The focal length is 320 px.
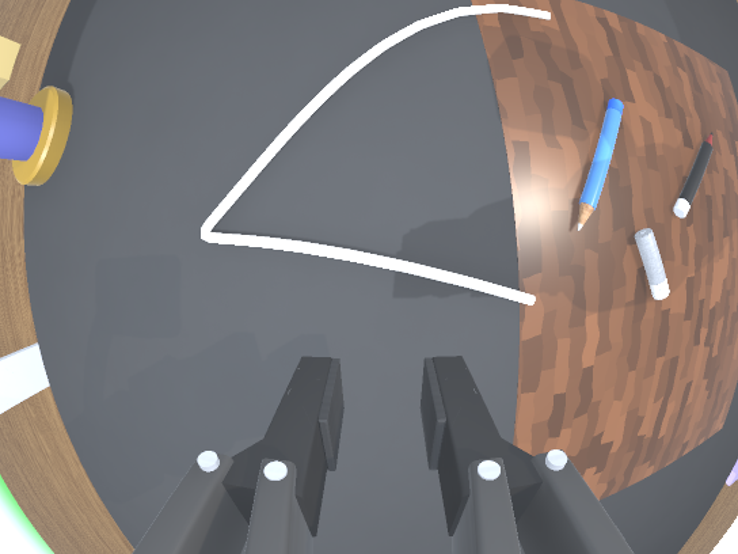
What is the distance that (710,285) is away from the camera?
0.528ft

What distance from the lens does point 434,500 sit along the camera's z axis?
7.46 inches

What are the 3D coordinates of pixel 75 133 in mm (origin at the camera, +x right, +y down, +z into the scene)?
(-241, -119, 161)

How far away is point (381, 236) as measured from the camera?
0.546 feet

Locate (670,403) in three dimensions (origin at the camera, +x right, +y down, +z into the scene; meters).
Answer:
(0.273, 0.113, 0.176)

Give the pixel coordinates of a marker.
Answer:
[600, 160]

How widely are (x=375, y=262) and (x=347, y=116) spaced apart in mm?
82

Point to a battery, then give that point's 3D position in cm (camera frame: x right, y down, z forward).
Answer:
[653, 264], at (18.8, -1.1, 15.0)

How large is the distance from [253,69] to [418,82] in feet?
0.325

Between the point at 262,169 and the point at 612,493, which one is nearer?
the point at 262,169

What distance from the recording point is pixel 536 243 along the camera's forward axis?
6.44 inches

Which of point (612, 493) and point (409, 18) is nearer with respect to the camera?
point (409, 18)

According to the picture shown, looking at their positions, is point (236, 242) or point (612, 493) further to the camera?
point (612, 493)

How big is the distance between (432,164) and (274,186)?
0.283 ft

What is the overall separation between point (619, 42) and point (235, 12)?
280mm

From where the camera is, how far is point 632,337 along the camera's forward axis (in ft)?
0.554

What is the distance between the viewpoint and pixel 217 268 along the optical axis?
171mm

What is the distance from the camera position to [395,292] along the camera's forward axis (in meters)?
0.170

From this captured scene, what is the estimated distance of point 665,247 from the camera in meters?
0.160
